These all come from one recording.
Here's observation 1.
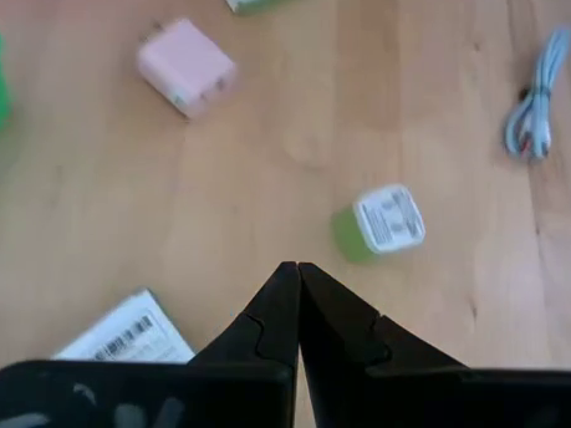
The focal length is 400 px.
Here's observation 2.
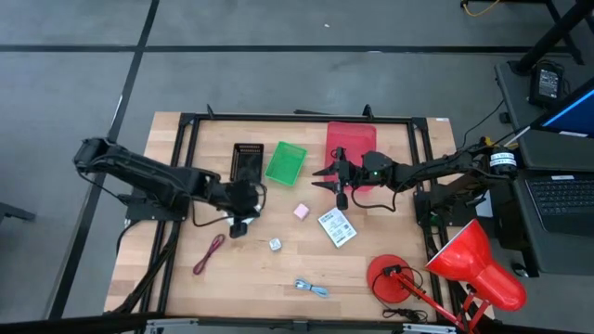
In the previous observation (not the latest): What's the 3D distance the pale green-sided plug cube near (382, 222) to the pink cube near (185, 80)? Approximately 0.132 meters
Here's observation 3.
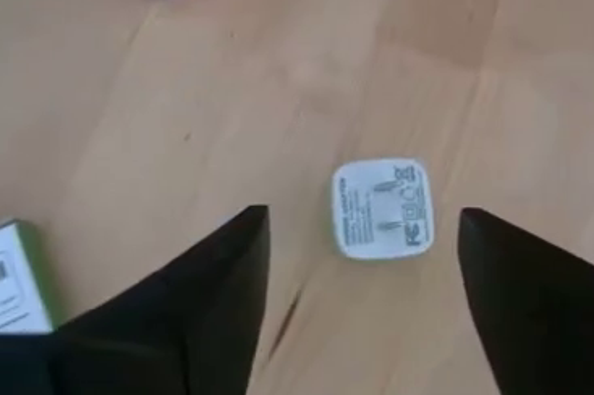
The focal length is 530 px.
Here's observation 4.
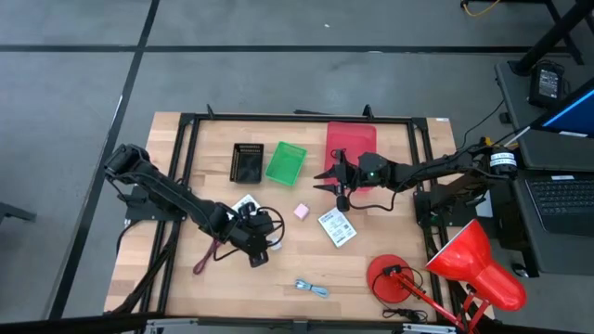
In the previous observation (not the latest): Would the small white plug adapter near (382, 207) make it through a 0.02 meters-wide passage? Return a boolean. False
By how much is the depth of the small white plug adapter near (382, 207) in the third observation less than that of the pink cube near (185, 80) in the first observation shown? 0.053 meters
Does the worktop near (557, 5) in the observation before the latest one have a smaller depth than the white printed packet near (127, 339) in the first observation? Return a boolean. False
